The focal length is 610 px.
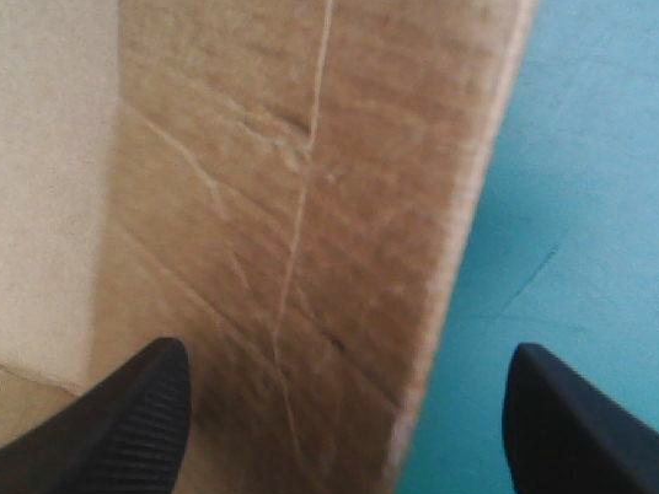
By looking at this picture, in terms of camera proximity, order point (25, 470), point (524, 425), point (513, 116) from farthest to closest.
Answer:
point (513, 116) > point (524, 425) > point (25, 470)

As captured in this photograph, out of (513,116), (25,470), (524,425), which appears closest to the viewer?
(25,470)

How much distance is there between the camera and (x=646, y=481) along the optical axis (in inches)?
2.94

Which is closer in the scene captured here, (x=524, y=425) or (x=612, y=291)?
(x=524, y=425)

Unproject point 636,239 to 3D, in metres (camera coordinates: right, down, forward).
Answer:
(0.092, -0.002, 0.183)

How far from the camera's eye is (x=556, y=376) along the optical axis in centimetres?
10.3

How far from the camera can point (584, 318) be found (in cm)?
19.0

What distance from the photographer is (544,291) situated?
191 millimetres

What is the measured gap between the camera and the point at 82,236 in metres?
0.193

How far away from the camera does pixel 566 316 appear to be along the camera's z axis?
0.627 ft

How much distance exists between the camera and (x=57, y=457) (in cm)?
7.8

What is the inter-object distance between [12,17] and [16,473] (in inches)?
6.11

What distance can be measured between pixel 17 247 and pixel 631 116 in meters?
0.194

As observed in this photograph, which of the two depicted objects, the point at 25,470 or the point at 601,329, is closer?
the point at 25,470

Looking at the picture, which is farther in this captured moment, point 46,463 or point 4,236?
point 4,236

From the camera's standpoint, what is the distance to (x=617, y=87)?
0.575 ft

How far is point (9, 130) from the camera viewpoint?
0.628ft

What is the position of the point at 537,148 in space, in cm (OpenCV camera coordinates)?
(6.3, -3.0, 18.2)

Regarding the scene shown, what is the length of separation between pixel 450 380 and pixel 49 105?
15.3cm

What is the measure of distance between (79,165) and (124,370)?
10.6 cm

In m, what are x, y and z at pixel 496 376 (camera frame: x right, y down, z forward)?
(0.054, 0.042, 0.200)

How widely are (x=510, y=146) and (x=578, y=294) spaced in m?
0.051

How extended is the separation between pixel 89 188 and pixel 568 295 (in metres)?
0.152
